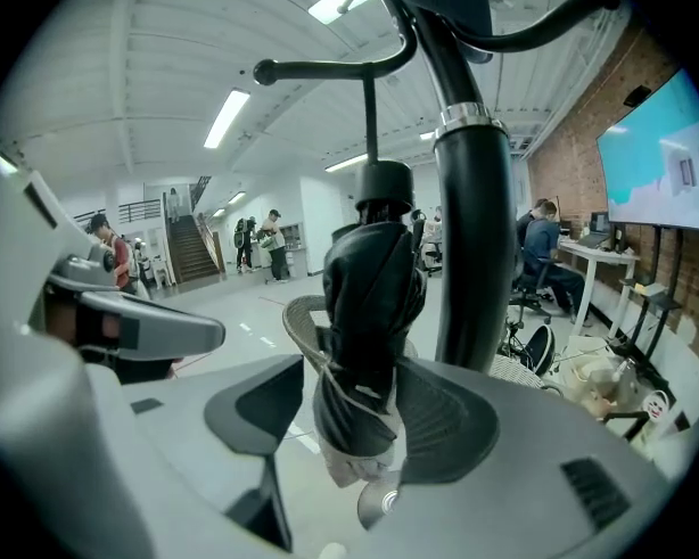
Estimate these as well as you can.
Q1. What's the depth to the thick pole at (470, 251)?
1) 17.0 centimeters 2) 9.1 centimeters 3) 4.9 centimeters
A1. 2) 9.1 centimeters

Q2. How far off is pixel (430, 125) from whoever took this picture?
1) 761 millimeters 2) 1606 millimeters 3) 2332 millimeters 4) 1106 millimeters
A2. 3) 2332 millimeters

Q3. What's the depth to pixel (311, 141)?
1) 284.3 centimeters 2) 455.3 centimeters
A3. 1) 284.3 centimeters

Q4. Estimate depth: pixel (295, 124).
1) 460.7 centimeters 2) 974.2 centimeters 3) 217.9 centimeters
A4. 3) 217.9 centimeters

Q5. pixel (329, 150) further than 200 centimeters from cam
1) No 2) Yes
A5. 2) Yes

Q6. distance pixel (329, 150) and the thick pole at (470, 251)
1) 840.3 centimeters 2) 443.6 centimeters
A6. 2) 443.6 centimeters

